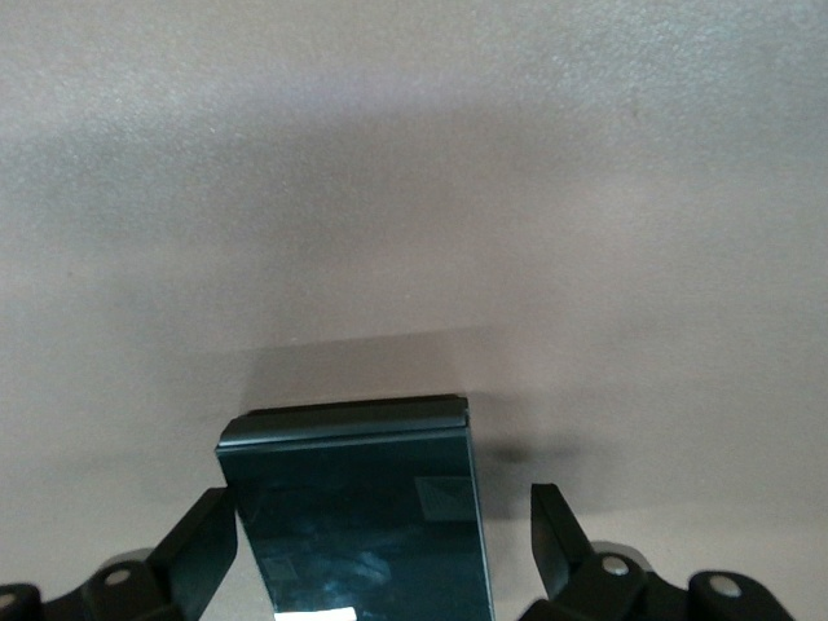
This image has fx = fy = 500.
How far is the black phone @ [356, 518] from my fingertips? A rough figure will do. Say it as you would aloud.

Twenty-five millimetres.

